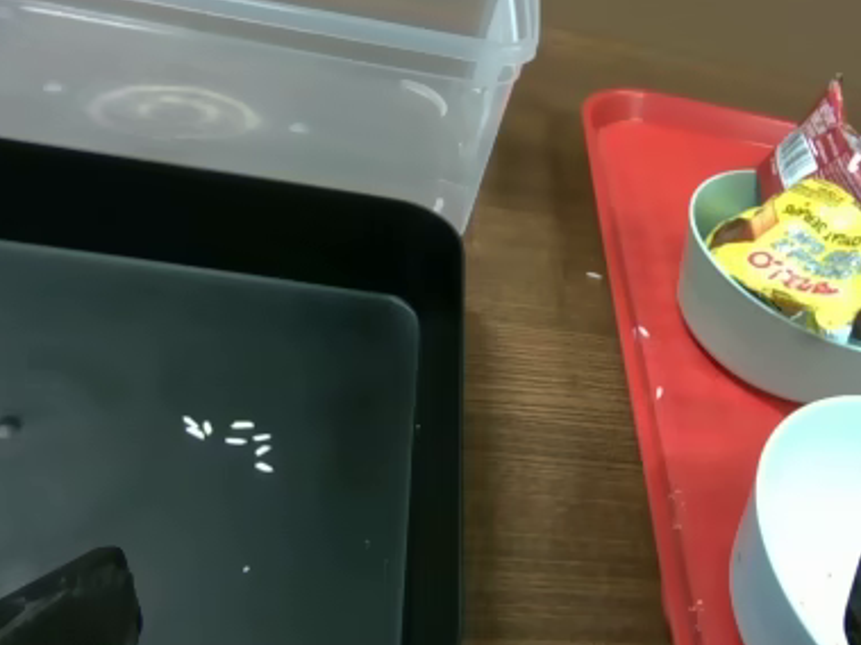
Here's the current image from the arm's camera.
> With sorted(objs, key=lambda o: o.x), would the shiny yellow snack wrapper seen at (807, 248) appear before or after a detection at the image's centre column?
after
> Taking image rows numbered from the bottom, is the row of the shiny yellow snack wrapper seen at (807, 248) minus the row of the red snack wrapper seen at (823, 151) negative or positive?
negative
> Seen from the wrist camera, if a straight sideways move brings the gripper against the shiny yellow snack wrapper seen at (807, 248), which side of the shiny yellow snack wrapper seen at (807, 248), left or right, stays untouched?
right
